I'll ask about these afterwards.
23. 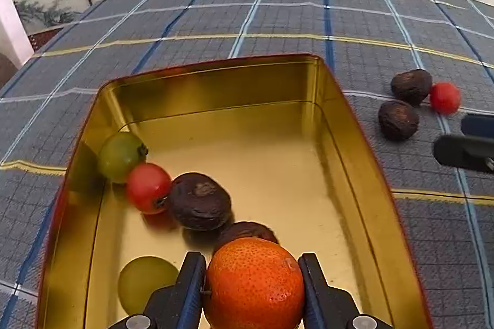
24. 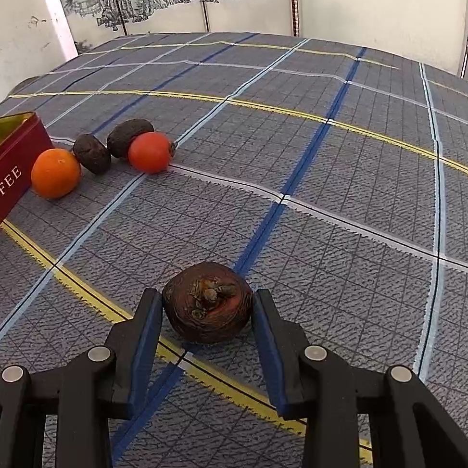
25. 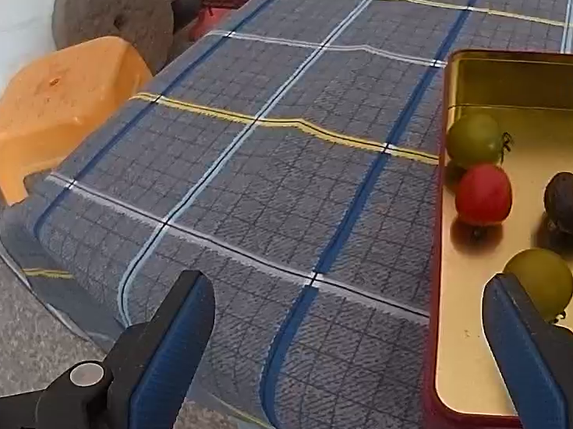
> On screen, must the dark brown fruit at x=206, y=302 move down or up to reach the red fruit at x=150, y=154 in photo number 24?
Up
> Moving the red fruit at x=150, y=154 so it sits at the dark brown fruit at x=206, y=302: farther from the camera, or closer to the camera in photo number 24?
Closer
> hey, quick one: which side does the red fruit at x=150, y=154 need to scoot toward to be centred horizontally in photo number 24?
Right
